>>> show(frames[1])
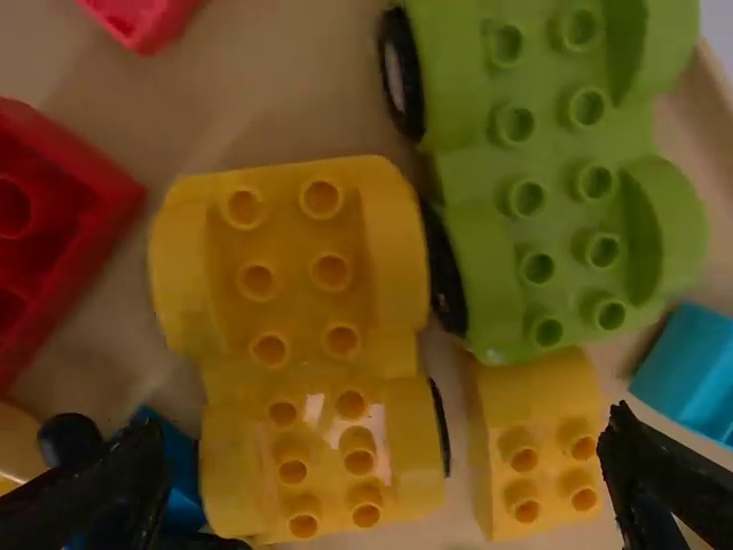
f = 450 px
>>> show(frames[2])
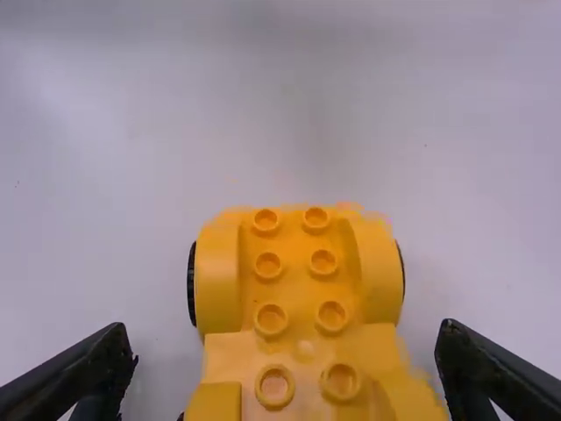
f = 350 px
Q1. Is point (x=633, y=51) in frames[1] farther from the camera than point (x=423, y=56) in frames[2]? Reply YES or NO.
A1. NO

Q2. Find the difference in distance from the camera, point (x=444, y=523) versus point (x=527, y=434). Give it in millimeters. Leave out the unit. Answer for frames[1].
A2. 30

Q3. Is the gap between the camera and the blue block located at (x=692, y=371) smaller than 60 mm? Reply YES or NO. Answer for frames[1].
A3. NO

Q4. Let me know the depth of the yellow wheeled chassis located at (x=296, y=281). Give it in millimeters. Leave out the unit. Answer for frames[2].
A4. 99

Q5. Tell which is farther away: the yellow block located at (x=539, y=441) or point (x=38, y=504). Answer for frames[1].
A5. yellow block located at (x=539, y=441)

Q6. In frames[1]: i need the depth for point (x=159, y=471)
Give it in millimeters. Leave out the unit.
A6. 92

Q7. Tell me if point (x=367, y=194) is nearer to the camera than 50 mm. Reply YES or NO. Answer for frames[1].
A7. NO

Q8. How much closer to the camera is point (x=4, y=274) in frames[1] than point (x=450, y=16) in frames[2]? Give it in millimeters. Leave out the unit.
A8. 172

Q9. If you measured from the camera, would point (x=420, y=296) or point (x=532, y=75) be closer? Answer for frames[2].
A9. point (x=420, y=296)

